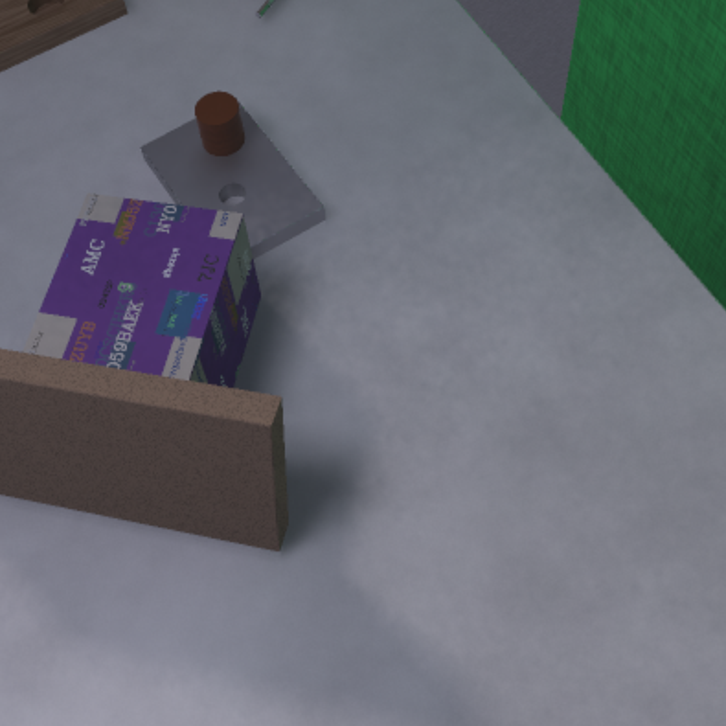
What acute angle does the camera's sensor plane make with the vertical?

Around 60°

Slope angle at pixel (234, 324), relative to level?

Around 90°

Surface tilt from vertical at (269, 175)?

Around 90°

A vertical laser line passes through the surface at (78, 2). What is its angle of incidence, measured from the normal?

Around 0°

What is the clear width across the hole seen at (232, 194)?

Around 1.4 centimeters

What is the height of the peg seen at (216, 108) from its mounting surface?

Around 2.4 centimeters

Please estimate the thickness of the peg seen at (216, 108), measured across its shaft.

Around 2.3 centimeters

